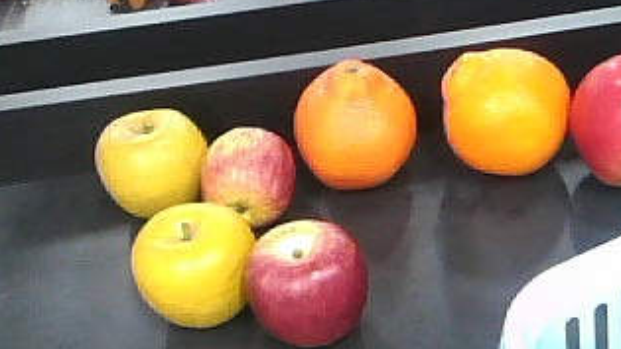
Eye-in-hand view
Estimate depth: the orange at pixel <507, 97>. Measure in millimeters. Approx. 680 millimeters.
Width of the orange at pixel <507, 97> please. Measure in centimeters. Approx. 8.7 centimeters.
